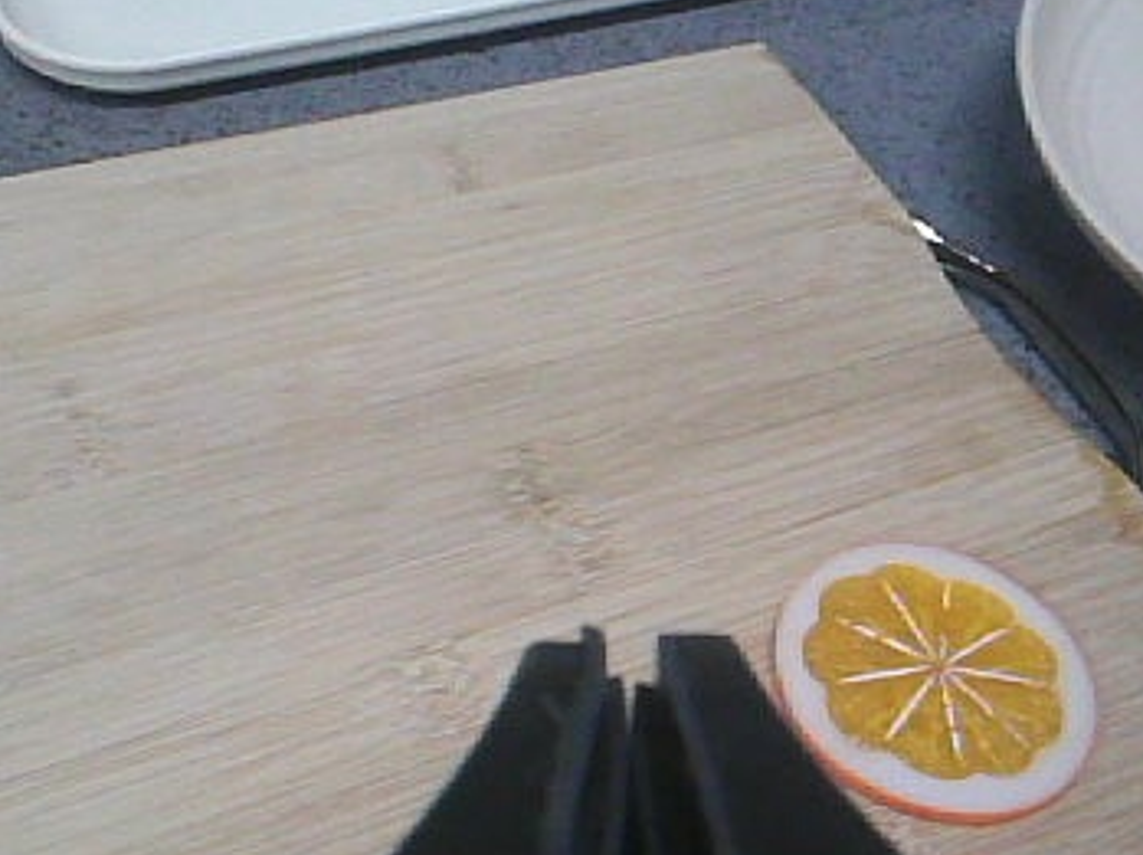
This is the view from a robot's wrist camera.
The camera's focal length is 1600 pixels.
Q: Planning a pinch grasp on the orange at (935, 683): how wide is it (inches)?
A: 2.3in
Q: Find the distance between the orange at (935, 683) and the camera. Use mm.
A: 290mm
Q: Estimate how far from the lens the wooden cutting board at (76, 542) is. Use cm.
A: 29.6cm
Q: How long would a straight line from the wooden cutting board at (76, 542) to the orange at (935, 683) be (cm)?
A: 15.9cm
